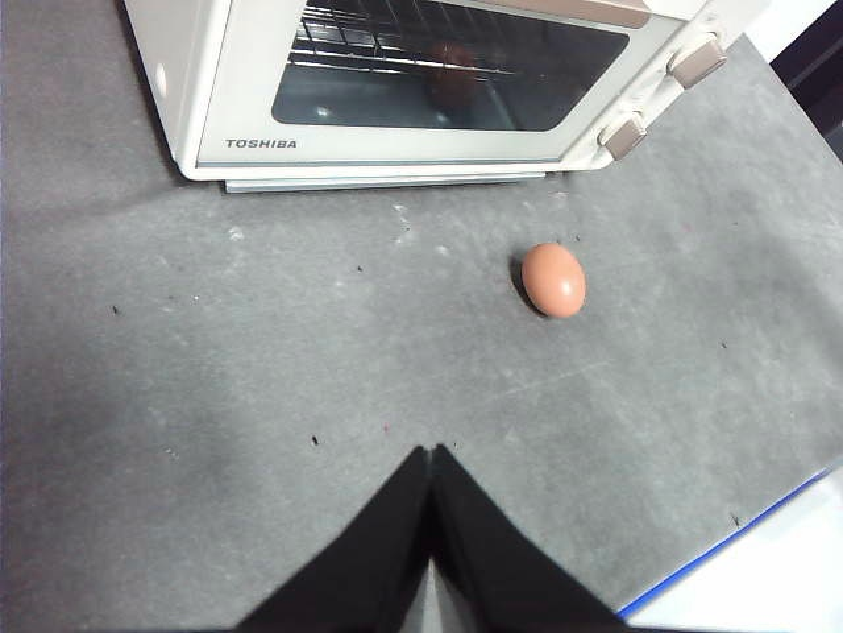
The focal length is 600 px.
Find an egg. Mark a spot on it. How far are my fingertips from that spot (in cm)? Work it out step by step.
Where the fingertips would meet: at (436, 461), depth ~ 12.3 cm
Egg: at (551, 271), depth ~ 43.9 cm
Ahead = object depth - fingertip depth = 43.9 - 12.3 = 31.6 cm
Right of the fingertips ~ 8.7 cm
Down from the fingertips ~ -6.4 cm
Distance = sqrt(ahead**2 + right**2 + down**2) = sqrt(31.6**2 + 8.7**2 + (-6.4)**2) = 33.4 cm
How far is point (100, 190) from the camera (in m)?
0.339
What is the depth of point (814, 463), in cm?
52.2
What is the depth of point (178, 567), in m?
0.271
